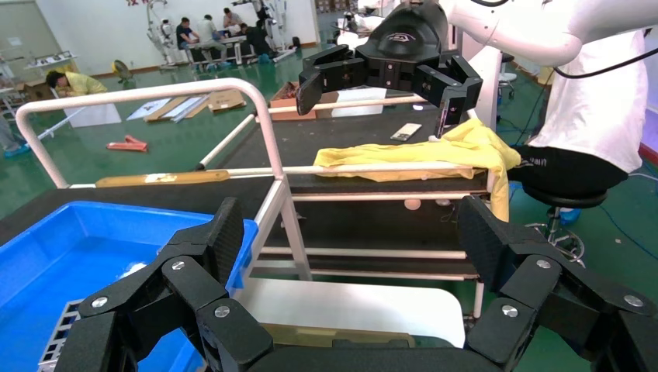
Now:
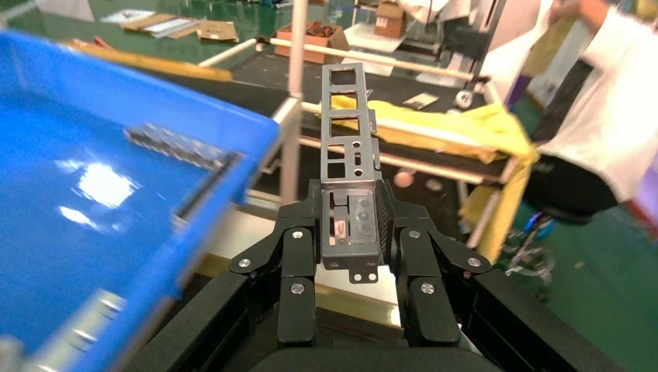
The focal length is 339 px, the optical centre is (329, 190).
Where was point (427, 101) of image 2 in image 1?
[411, 131]
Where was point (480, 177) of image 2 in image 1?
[468, 193]
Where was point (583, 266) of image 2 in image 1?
[623, 240]
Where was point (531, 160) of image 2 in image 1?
[508, 167]
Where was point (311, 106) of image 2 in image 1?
[306, 168]
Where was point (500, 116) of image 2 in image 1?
[475, 131]
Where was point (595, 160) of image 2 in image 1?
[585, 142]
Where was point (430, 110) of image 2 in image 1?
[414, 139]
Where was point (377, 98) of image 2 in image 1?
[365, 140]
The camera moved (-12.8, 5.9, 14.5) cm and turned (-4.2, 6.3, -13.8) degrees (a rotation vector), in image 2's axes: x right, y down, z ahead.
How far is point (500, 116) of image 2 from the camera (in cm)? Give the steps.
Match in image 1: (475, 131)
Lens distortion: small
Without the rotation = (475, 131) rotated by (4.2, -6.3, 13.8) degrees = (447, 140)
Disparity in x = 447 - 500 = -53 px
Pixels from centre = 447 - 329 = 118 px
Depth = (focal length × move right - pixels from centre × move ahead) / disparity = (339 × (-12.8) - 118 × 14.5) / (-53) = (-4339.2 - 1711) / (-53) = -6050.2 / (-53) = 114.2 cm
